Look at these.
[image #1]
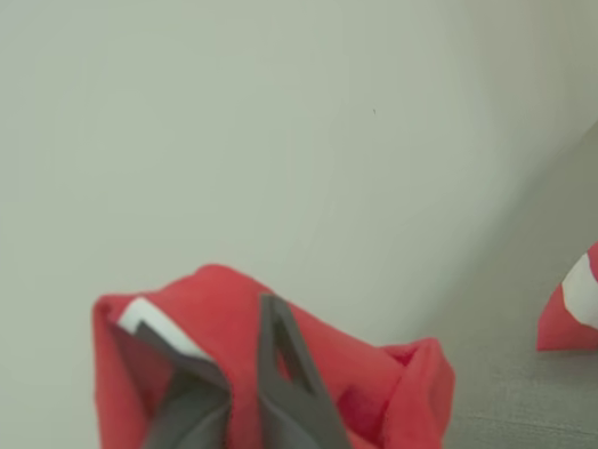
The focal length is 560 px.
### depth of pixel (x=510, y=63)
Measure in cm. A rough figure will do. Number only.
117

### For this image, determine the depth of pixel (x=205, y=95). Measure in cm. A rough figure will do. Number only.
65

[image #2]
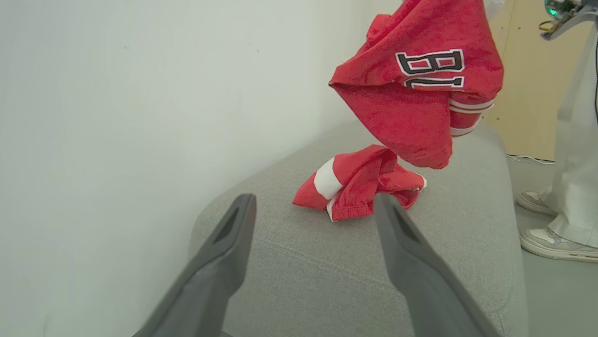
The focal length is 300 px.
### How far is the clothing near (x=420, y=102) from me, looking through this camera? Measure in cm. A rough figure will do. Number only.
31

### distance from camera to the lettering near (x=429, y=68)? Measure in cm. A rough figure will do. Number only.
29

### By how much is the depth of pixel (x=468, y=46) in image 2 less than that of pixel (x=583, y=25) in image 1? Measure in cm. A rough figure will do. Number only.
111

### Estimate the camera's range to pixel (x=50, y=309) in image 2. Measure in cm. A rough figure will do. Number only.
49

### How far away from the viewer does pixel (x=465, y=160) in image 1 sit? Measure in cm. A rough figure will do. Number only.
103

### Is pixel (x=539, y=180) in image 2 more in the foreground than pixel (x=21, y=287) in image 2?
no

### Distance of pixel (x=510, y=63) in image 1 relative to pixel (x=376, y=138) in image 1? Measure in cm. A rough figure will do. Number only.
48

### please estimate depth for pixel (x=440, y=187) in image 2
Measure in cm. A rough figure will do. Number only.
54

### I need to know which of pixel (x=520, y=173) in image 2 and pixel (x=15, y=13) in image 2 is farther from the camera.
pixel (x=520, y=173) in image 2

